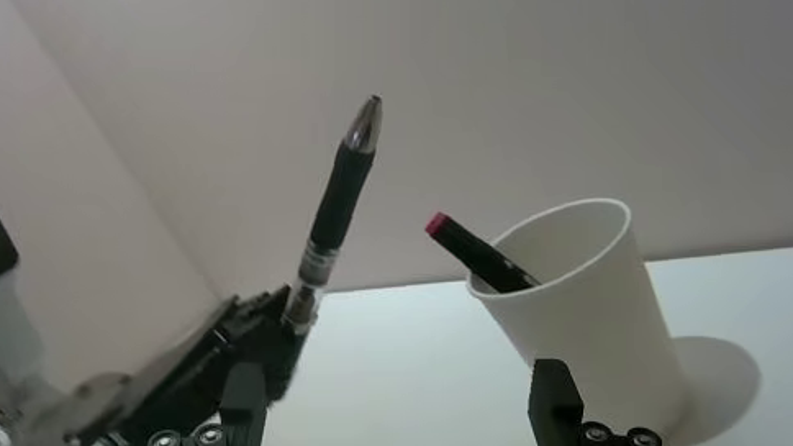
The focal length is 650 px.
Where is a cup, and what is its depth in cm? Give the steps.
Position in the image: (592, 315)
Endpoints: (520, 352), (657, 307)
Size in pixels = sqrt((657 - 520)**2 + (352 - 307)**2) = 144 px
Actual size ~ 6.9 cm
Distance = focal length * actual size / size in pixels = 650 * 6.9 / 144 = 31.1 cm
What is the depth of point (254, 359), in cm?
25.1
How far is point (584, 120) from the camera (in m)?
0.46
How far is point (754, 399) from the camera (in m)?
0.32
